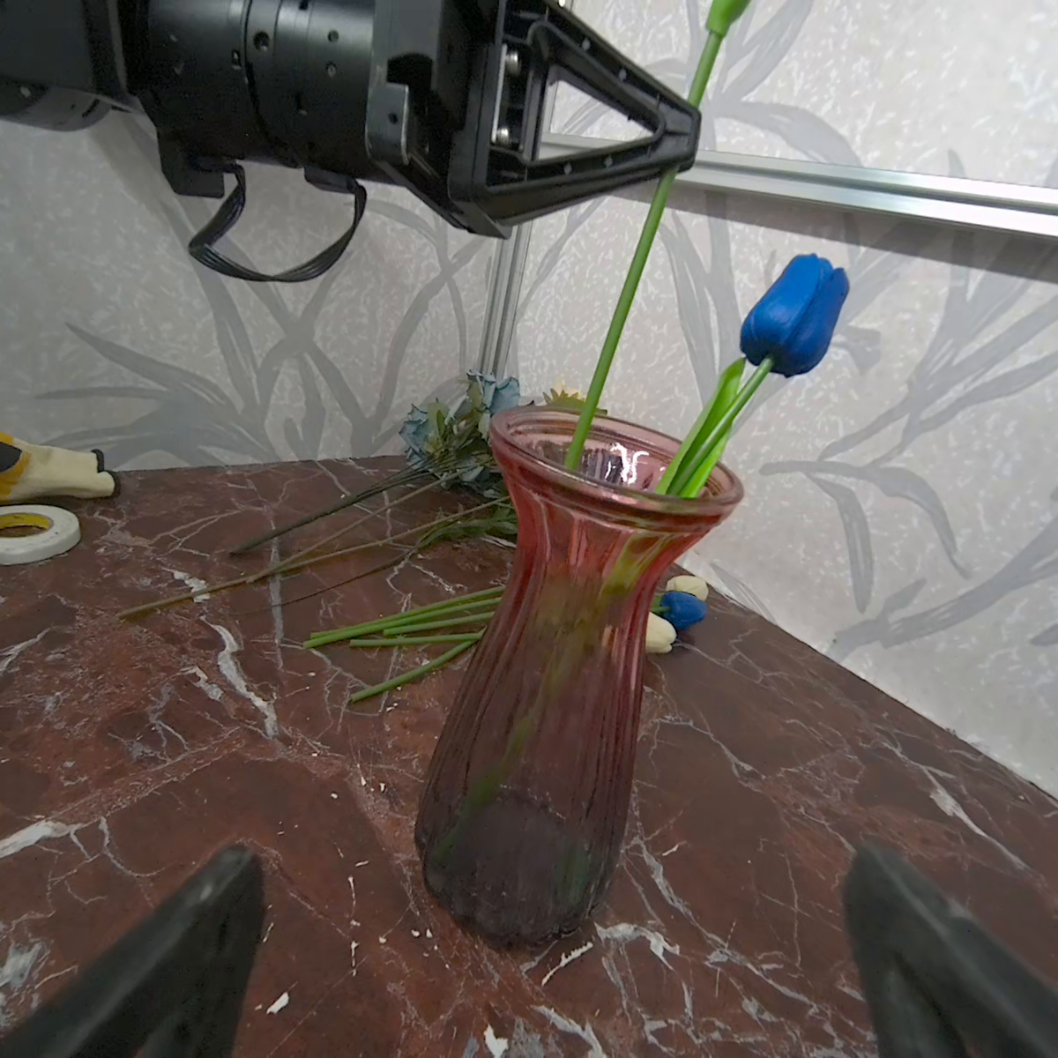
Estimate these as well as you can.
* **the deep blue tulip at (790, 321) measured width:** 3 centimetres
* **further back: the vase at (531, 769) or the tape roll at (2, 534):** the tape roll
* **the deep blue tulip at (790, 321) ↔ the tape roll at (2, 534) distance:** 56 centimetres
